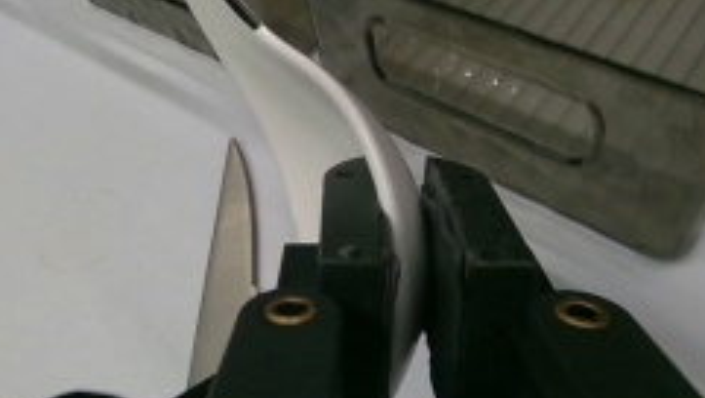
Can you tell how much farther the camera is from the surface at 694,51 than from the bin at 533,103?
by 55 millimetres
Estimate the camera's range to the surface at 361,86.
248 millimetres.
So how far away from us is the spoon at 282,80 in this picture?
Its depth is about 131 millimetres.
Pick the nearer of the surface at 332,352 and the surface at 185,147.
The surface at 332,352 sits closer.
